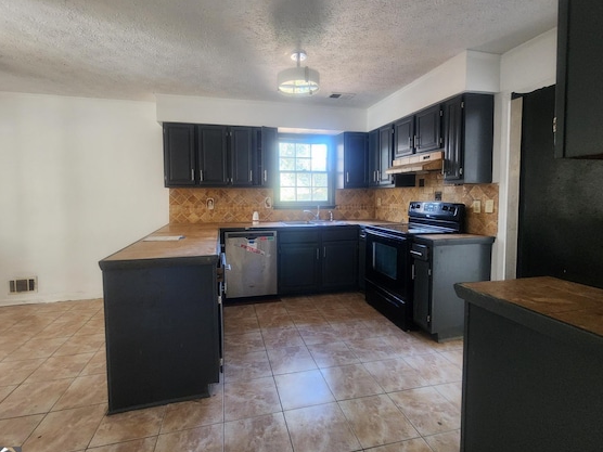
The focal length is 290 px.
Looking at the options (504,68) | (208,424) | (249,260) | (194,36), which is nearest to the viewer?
(208,424)

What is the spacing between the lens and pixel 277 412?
5.79ft

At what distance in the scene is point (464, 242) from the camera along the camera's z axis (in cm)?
261

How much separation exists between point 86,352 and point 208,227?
1617 millimetres

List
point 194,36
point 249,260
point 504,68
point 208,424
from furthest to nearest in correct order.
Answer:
point 249,260 → point 504,68 → point 194,36 → point 208,424

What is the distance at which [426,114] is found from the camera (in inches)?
116

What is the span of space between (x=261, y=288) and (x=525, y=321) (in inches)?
114

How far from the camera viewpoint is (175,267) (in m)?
1.75

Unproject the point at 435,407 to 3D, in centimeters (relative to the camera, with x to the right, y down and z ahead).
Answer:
(80, 108, 184)

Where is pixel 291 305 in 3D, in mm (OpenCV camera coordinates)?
(-131, 924, 3487)

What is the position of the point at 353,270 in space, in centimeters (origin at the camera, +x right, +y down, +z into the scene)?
(66, 57, 385)

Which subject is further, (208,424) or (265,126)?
(265,126)

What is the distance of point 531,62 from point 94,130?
15.0ft

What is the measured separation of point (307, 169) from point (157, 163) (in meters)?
2.05

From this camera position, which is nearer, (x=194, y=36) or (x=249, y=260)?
(x=194, y=36)

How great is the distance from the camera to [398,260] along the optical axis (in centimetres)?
288

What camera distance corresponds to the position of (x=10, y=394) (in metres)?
1.88

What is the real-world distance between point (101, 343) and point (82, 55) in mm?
2526

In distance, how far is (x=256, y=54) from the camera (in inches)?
94.8

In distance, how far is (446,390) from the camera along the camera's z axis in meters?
1.99

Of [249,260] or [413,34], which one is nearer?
[413,34]

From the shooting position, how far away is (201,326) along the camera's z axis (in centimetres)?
183

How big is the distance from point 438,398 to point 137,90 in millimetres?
4040
